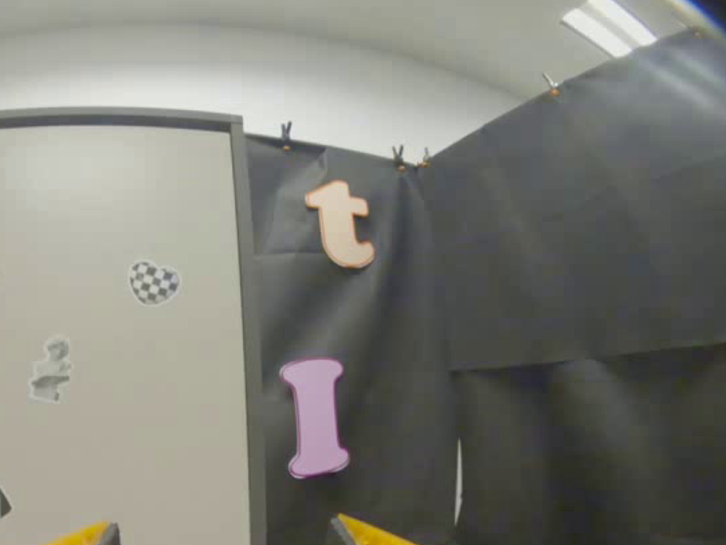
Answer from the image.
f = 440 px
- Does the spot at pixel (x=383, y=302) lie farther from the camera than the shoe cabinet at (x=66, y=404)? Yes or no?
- Yes
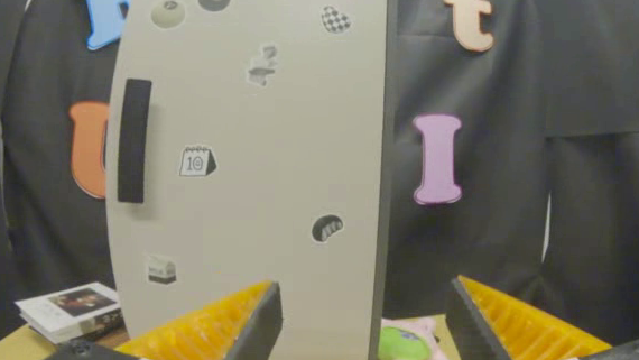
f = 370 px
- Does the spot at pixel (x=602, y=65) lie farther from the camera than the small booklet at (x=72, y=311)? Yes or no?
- Yes
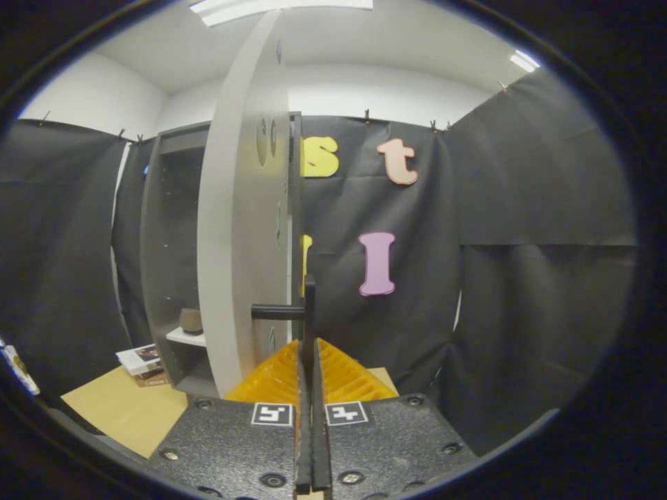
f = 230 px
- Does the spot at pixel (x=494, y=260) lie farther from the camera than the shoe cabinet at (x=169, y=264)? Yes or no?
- Yes
